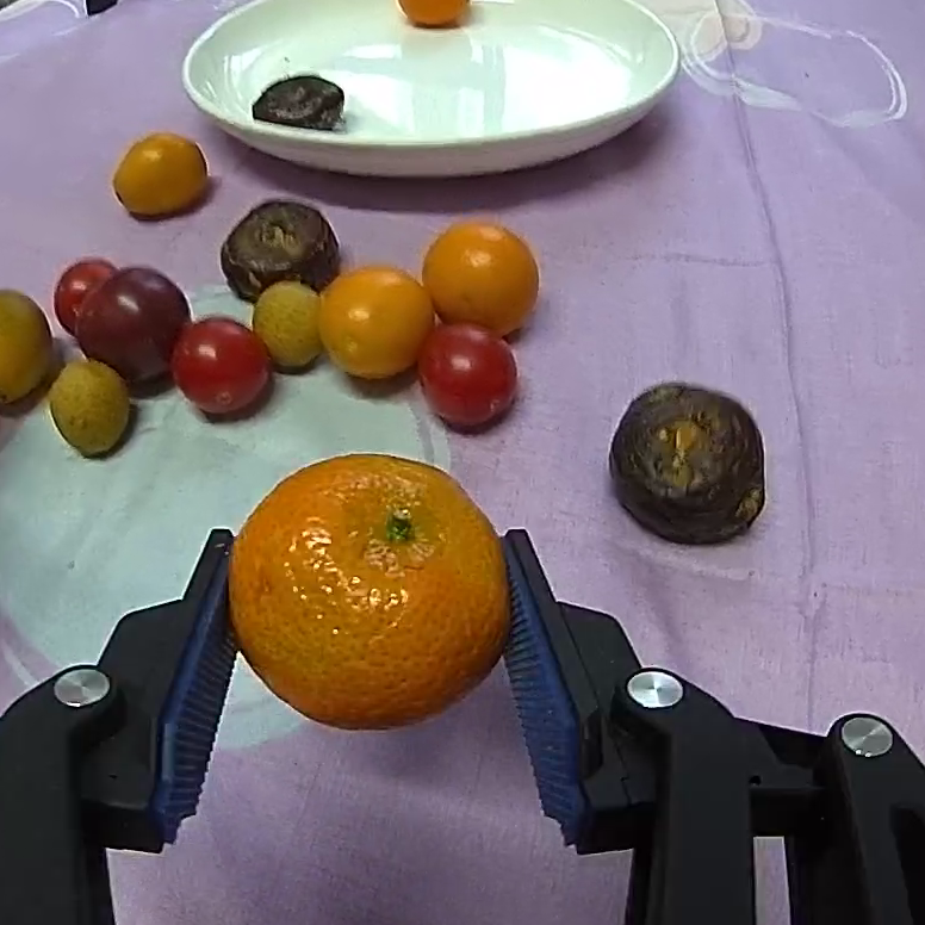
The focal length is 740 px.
Suppose a lens blur is added that grows stronger with distance from the camera. Which of the dark brown fruit located at x=297, y=103 or the tangerine located at x=370, y=608 would be more blurred?
The dark brown fruit
To slide the dark wrinkled fruit located at x=688, y=453 to the horizontal centre of the photo, which way should it move, left or right?
Left
When the dark brown fruit located at x=297, y=103 and the dark wrinkled fruit located at x=688, y=453 are slid together sideways, which edge of the dark wrinkled fruit located at x=688, y=453 makes contact, left or right?
Left
Comparing closeness to the camera, which of these claims is a mistake: the tangerine located at x=370, y=608 is nearer or the dark brown fruit located at x=297, y=103 is nearer?
The dark brown fruit is nearer
